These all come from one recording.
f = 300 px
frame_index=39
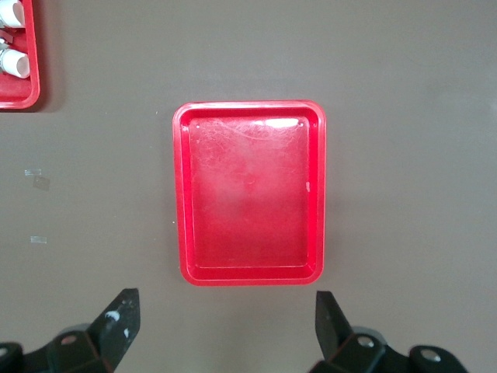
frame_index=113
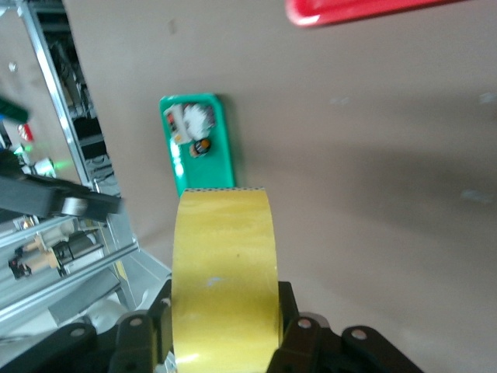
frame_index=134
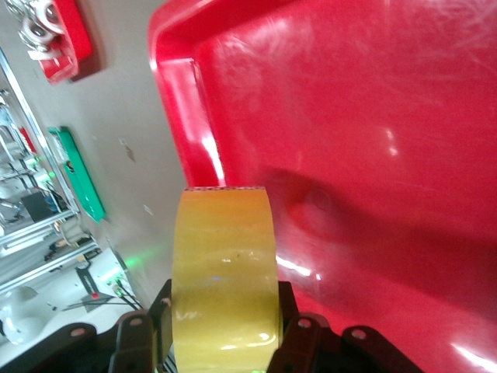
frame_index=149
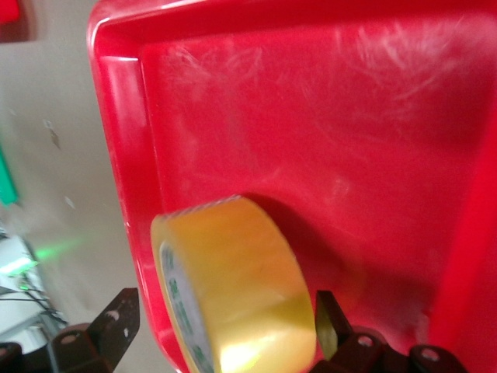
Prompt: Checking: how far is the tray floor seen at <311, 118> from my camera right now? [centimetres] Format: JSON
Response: {"value_cm": 14.5}

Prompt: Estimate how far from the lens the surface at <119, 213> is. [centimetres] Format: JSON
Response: {"value_cm": 36.0}

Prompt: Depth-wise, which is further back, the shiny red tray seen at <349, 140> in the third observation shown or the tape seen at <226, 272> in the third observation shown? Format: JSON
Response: {"value": "shiny red tray"}

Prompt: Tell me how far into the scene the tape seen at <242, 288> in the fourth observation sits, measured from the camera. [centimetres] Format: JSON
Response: {"value_cm": 13.3}

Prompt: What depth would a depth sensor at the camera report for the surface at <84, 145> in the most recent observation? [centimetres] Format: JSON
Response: {"value_cm": 37.0}

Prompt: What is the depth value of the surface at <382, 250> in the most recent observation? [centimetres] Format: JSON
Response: {"value_cm": 14.1}

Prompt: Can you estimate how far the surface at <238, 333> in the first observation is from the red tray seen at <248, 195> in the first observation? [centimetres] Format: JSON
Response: {"value_cm": 28.4}

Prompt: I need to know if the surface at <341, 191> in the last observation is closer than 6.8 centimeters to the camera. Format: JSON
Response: {"value": false}

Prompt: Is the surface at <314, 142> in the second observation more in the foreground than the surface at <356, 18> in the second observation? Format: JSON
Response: {"value": false}

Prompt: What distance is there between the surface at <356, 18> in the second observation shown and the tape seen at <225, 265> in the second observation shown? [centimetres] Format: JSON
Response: {"value_cm": 44.3}

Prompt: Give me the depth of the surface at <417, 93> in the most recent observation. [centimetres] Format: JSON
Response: {"value_cm": 11.1}

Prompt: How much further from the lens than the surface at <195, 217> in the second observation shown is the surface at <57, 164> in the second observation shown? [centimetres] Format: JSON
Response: {"value_cm": 200.2}

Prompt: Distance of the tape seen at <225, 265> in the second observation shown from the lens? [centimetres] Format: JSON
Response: {"value_cm": 14.2}

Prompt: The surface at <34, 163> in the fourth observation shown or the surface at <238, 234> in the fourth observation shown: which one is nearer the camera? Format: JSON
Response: {"value": "surface at <238, 234> in the fourth observation shown"}

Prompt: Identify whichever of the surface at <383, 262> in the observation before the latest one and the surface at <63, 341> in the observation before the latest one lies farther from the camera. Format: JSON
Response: {"value": "surface at <383, 262> in the observation before the latest one"}

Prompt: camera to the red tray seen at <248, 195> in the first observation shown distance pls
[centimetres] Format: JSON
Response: {"value_cm": 56.4}

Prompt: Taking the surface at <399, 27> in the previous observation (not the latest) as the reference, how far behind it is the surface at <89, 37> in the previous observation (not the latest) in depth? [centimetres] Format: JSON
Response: {"value_cm": 29.5}

